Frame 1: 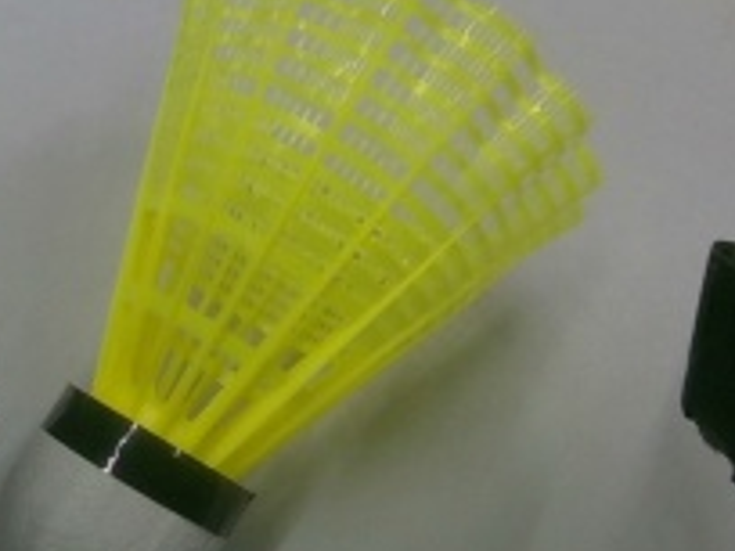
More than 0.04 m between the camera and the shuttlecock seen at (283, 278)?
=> yes
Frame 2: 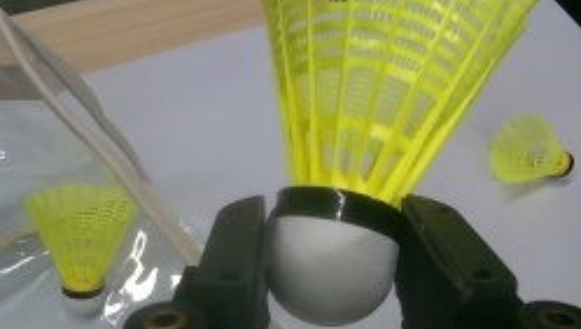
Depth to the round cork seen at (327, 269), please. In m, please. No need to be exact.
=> ~0.09 m
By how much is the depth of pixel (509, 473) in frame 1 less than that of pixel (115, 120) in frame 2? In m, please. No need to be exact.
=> 0.30 m
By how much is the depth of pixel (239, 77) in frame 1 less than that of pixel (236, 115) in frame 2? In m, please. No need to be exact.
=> 0.36 m
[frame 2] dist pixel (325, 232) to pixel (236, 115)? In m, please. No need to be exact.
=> ~0.36 m
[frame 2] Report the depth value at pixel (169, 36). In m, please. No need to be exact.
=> ~0.50 m
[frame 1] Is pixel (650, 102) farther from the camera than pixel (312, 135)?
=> yes
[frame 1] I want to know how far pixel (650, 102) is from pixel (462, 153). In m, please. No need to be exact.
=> ~0.10 m
